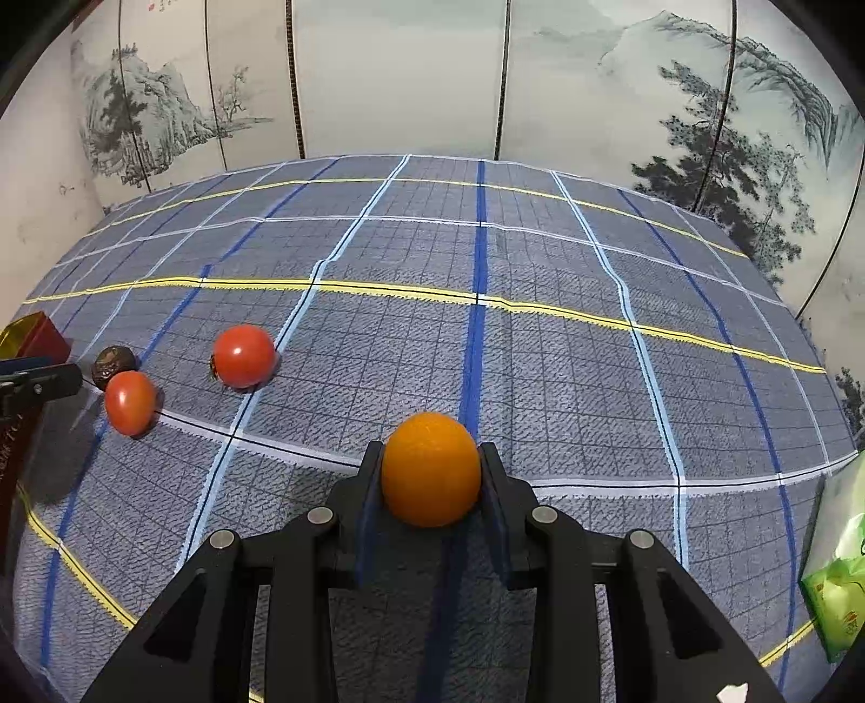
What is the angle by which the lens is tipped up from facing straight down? Roughly 42 deg
